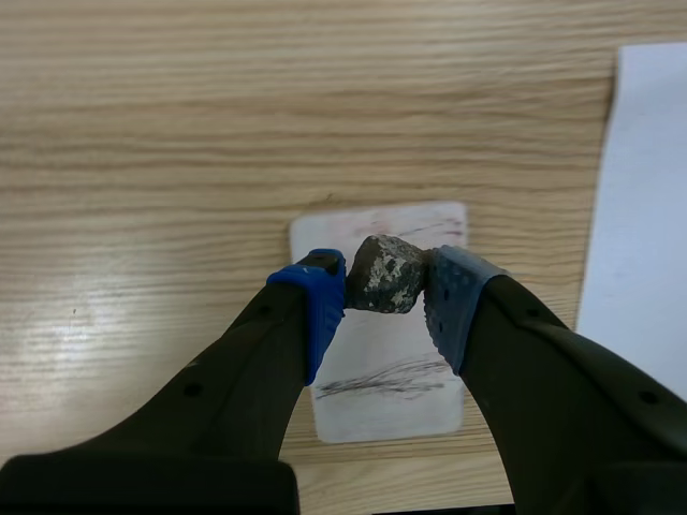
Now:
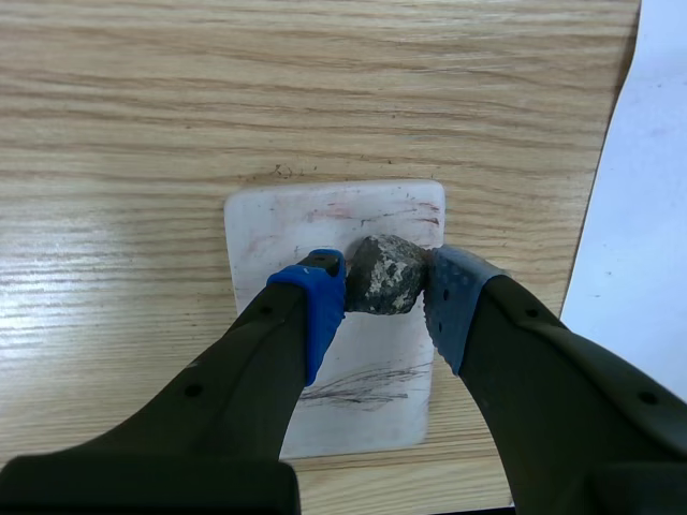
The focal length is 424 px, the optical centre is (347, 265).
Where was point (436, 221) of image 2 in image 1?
[459, 233]
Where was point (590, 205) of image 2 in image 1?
[595, 215]
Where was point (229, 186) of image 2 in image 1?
[292, 212]
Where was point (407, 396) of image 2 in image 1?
[443, 386]
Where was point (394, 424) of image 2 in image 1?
[433, 412]
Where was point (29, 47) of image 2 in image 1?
[150, 118]
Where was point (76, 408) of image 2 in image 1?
hidden
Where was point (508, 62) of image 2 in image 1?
[512, 103]
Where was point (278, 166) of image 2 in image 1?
[330, 195]
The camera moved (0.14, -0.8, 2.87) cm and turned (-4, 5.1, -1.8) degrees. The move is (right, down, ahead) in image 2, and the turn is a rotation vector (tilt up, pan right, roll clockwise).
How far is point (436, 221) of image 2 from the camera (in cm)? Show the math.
In image 1: (459, 233)
Lens distortion: small
Corrected for the turn = (459, 233) rotated by (4, -5.1, 1.8) degrees = (422, 207)
Disparity in x = 422 - 436 = -14 px
Pixels from centre = 422 - 347 = 75 px
Depth = (focal length · move right - pixels from centre · move ahead) / disparity = (424 · 0.14 - 75 · 2.87) / (-14) = (59.36 - 215.25) / (-14) = -155.89 / (-14) = 11.1 cm
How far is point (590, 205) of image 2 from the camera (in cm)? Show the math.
In image 1: (595, 215)
Lens distortion: small
Corrected for the turn = (595, 215) rotated by (4, -5.1, 1.8) degrees = (551, 195)
Disparity in x = 551 - 590 = -39 px
Pixels from centre = 551 - 347 = 204 px
Depth = (focal length · move right - pixels from centre · move ahead) / disparity = (424 · 0.14 - 204 · 2.87) / (-39) = (59.36 - 585.48) / (-39) = -526.12 / (-39) = 13.5 cm
